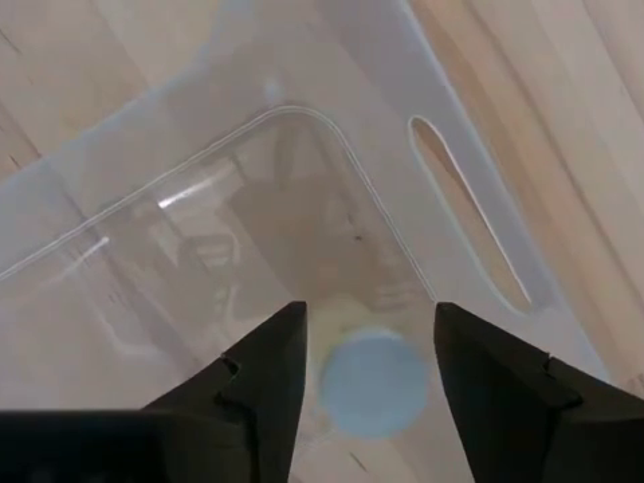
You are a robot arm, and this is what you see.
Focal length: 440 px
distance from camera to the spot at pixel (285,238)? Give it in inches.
6.5 in.
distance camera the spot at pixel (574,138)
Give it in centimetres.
16.7 cm.
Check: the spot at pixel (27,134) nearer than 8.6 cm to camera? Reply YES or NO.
NO.
